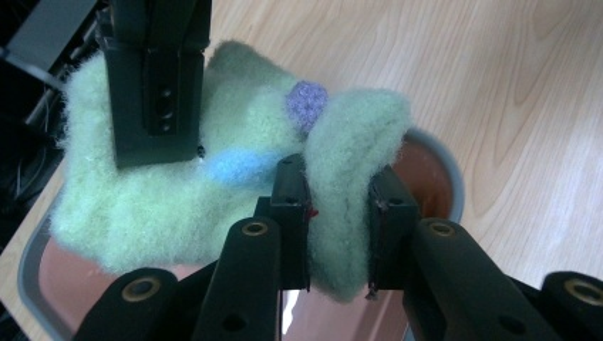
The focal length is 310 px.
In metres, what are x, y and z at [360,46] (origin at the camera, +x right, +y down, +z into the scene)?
(0.056, -0.120, 0.295)

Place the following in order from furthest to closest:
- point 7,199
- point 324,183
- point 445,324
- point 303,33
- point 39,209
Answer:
1. point 7,199
2. point 39,209
3. point 303,33
4. point 324,183
5. point 445,324

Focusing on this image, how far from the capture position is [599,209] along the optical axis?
0.608 ft

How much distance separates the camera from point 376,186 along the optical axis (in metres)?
0.081

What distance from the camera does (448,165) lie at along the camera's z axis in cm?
14.1

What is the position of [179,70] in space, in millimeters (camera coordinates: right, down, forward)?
(-33, -28, 85)

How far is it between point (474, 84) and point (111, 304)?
26.8cm

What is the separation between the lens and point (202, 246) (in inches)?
3.35

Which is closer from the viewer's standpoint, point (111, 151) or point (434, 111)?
point (111, 151)

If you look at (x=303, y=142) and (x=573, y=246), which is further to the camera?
(x=573, y=246)

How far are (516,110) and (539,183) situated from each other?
2.24 inches

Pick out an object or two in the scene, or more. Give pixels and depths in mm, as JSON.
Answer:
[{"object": "glove", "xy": [164, 206], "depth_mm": 88}]

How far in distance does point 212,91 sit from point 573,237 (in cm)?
22.2

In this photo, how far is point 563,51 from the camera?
224 millimetres

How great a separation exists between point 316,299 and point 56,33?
166.4 centimetres

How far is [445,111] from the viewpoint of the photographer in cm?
24.2

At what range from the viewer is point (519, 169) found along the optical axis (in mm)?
209

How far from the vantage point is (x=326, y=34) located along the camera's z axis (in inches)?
12.46
